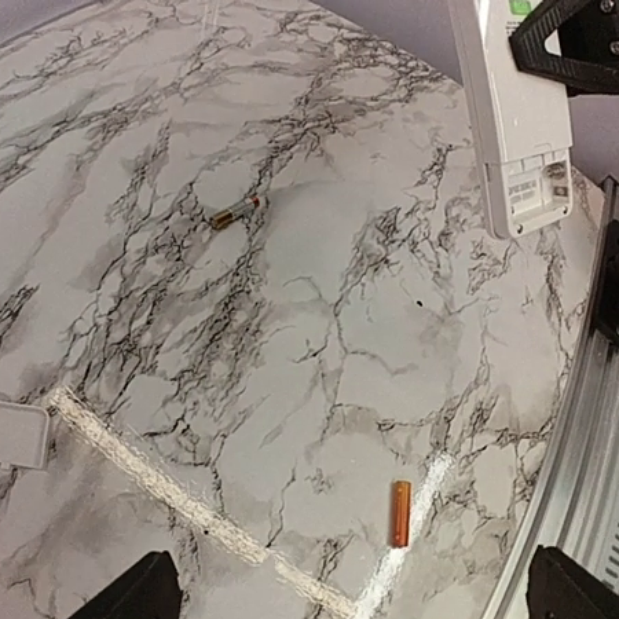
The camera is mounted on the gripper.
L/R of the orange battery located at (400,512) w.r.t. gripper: Right.
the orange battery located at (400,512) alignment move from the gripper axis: Right: 3 centimeters and down: 13 centimeters.
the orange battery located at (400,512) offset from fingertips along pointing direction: 15 centimeters.
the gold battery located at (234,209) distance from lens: 34 centimeters.
